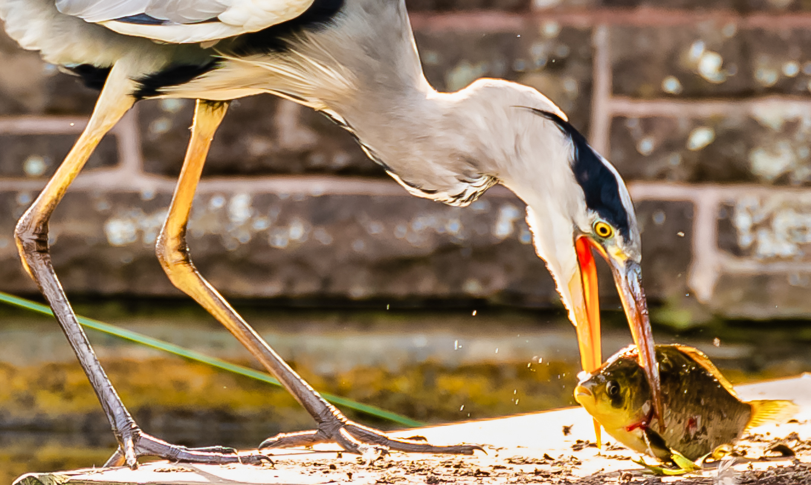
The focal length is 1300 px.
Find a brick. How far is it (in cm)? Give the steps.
Position in the image: (330, 144)
Edges: (145, 160), (590, 54)
Span in the image = sqrt((590 - 145)^2 + (160 - 54)^2) = 457 px
True span: about 40.2 cm
Distance from the camera = focal length * true span / span in the image = 1300 * 40.2 / 457 = 114.4 cm
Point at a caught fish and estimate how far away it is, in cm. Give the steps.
Position in the image: (681, 398)
Edges: (574, 392), (787, 419)
Span in the image = sqrt((787 - 574)^2 + (419 - 392)^2) = 215 px
True span: about 13.6 cm
Distance from the camera = focal length * true span / span in the image = 1300 * 13.6 / 215 = 82.2 cm
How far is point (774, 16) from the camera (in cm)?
114.1
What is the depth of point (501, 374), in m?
1.196
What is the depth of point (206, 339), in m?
1.184
